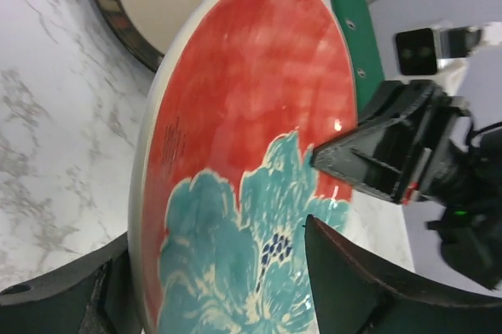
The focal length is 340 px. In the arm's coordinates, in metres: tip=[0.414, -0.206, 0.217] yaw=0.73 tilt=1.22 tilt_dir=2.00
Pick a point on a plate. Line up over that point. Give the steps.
Plate: pixel (252, 88)
Spot straight below the gripper: (215, 228)
Gap right in the picture ≈ 0.013 m
Gap up in the picture ≈ 0.072 m
Picture right, in the arm's axes = (cos(yaw), sin(yaw)) = (cos(0.73), sin(0.73)) = (0.745, 0.667)
Picture up, in the arm's axes = (-sin(yaw), cos(yaw)) = (-0.667, 0.745)
Move = gap right * picture right + gap up * picture up = 0.013 * (0.745, 0.667) + 0.072 * (-0.667, 0.745) = (-0.038, 0.062) m
Target = tip + move = (0.414, -0.206) + (-0.038, 0.062) = (0.376, -0.144) m
Distance to move = sqrt((-0.038)^2 + 0.062^2) = 0.073 m
Lined up already (within 0.02 m)? 0.073 >= 0.02, so no
